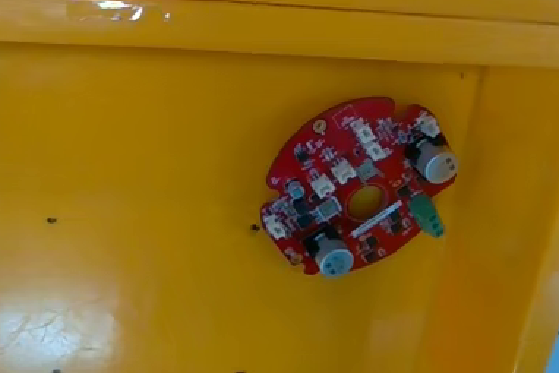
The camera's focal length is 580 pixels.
Is the circuit board's width under 17 cm? Write 1 for yes and 0 for no.
1
From this vantage point, how far off is the green connector in centimetres? Leave out the unit.
26.9
distance the green connector @ column 422, row 206 and the circuit board @ column 319, row 177
I need it in centimetres. Leave out the unit.
5.4
